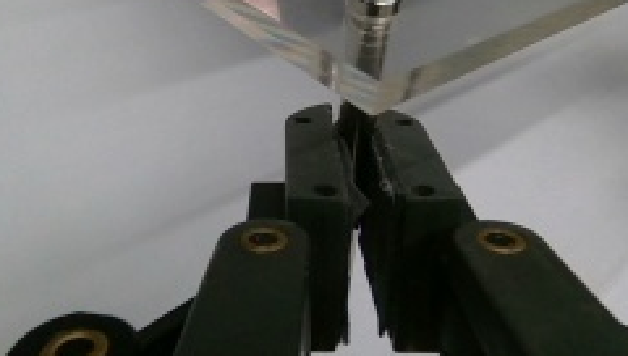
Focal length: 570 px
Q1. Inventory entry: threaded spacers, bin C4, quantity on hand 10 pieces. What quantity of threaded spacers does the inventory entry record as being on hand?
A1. The entry records 10 pieces on hand.

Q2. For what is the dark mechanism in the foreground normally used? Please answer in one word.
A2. Gripping

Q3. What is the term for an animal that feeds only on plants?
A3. A herbivore

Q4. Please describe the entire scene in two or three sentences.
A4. A black gripper with two jaws extends from the bottom of the view, and brass-coloured rings are visible at its joints. Beyond the jaws, the corner of a thick transparent panel and a shiny metal cylindrical part appear at the top. The background is a plain, pale surface with soft shadows.

Q5. Which one is closer to the lens, the point at <618, 153> or the metal standoff pin at <367, 24>, in this image? Answer in a sentence.
A5. It's the metal standoff pin at <367, 24>.

Q6. How far away from the viewer does the point at <404, 294> sit, in cm? Tell me briefly.
A6. Close to 8.5 centimeters.

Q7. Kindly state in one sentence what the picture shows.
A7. The picture shows a black two-jawed gripper positioned at the corner of a clear panel, near a shiny metal cylindrical part.

